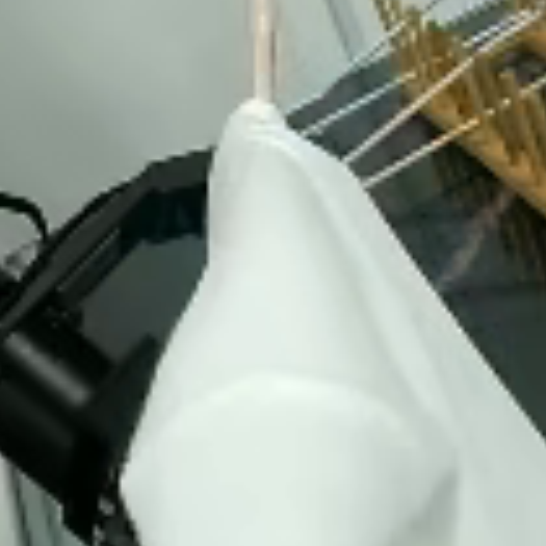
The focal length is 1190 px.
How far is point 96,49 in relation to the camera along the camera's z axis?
1.06 metres

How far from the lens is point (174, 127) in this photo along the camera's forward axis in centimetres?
110.6

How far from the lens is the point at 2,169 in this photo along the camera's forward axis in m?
1.09

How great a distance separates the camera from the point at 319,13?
1113 millimetres

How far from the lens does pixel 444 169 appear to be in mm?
912

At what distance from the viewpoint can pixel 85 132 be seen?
1.09 m

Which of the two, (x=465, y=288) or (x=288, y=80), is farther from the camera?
(x=288, y=80)

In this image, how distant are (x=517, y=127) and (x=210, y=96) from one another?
0.34m

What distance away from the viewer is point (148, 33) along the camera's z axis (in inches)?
41.89

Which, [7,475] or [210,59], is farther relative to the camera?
[210,59]

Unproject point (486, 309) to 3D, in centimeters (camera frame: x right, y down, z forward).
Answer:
(13.3, 2.3, 74.8)

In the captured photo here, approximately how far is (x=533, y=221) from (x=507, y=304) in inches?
3.45

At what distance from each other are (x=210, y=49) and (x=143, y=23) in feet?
0.21

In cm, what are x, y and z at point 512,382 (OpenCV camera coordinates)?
(13.7, 6.3, 68.3)

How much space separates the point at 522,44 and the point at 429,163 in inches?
6.36

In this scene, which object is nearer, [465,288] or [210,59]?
[465,288]

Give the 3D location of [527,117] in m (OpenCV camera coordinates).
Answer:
(0.172, -0.104, 0.829)

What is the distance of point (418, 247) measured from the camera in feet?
2.74

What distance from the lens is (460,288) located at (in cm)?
77.7

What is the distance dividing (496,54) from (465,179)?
6.89 inches

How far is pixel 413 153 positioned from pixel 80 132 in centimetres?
32.0
